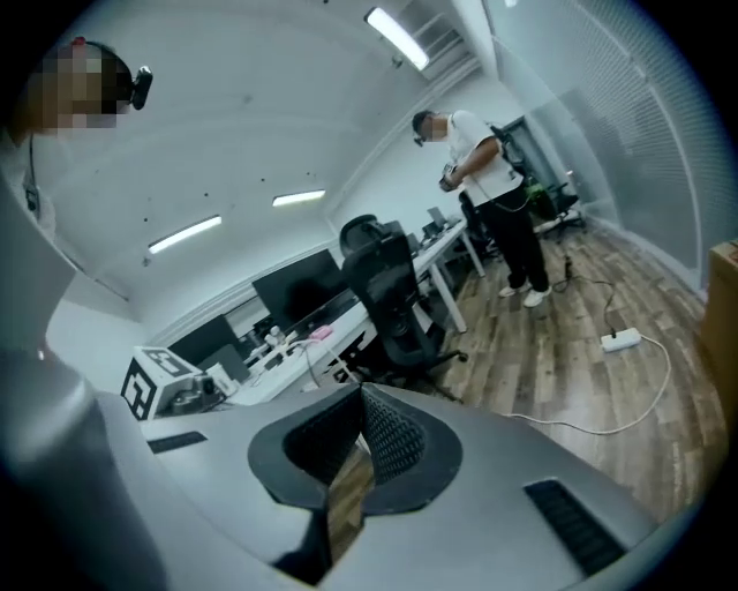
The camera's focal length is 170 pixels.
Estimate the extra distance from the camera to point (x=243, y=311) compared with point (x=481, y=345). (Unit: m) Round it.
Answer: 2.1
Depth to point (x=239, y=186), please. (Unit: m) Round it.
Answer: 2.4
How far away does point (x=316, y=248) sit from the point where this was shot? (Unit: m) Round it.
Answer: 4.2
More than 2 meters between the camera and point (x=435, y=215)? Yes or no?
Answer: yes
